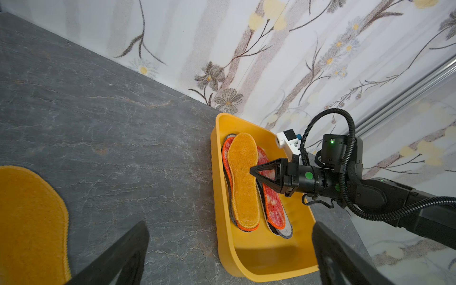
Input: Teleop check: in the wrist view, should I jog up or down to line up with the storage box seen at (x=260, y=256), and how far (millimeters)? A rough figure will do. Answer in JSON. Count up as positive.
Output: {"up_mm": -246}
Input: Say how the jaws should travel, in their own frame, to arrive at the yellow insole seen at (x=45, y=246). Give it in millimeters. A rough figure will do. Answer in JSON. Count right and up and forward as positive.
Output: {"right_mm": -216, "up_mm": -98, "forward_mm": 50}
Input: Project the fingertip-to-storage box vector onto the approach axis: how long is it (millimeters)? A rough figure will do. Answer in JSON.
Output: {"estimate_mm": 121}
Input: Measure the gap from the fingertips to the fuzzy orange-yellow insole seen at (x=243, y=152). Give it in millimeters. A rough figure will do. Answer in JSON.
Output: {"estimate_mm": 309}
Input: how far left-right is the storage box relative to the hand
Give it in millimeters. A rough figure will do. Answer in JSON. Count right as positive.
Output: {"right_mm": 56}
